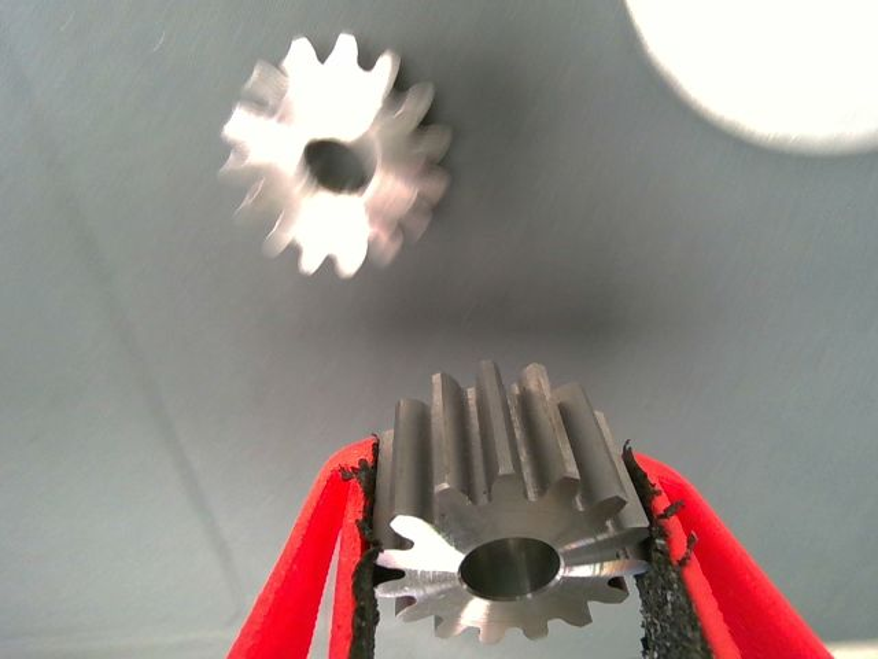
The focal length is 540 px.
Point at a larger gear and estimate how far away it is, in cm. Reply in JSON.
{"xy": [336, 155], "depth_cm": 12.4}
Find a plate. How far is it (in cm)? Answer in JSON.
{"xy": [767, 69], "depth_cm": 13.8}
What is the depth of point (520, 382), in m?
0.091
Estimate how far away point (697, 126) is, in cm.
14.9
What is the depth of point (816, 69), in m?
0.137
